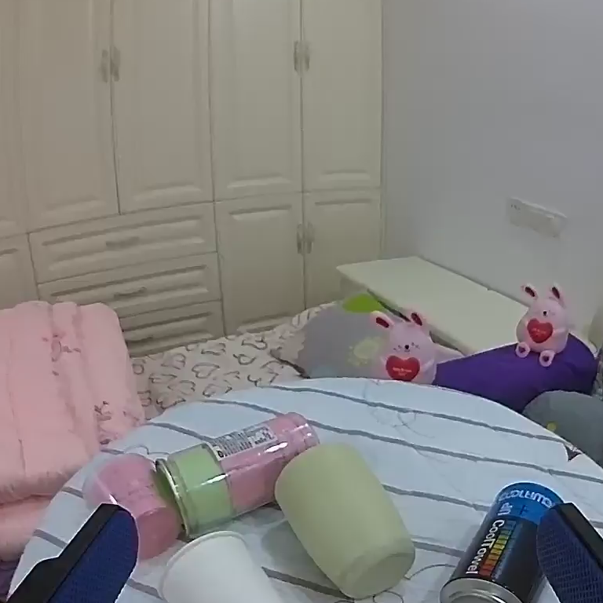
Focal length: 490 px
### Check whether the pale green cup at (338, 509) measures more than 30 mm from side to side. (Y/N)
Y

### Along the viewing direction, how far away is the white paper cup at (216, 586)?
265 mm, roughly.

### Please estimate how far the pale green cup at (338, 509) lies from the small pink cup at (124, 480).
168 mm

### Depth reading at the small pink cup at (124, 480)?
Its depth is about 346 mm.

